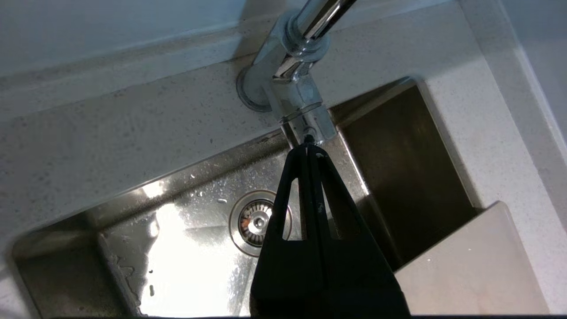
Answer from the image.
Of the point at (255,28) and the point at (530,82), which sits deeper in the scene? point at (530,82)
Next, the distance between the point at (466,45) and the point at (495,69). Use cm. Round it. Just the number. 6
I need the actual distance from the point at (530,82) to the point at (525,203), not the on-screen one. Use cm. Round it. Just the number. 20
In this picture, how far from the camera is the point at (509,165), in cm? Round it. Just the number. 47
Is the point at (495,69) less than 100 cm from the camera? yes
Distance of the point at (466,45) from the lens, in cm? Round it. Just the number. 46
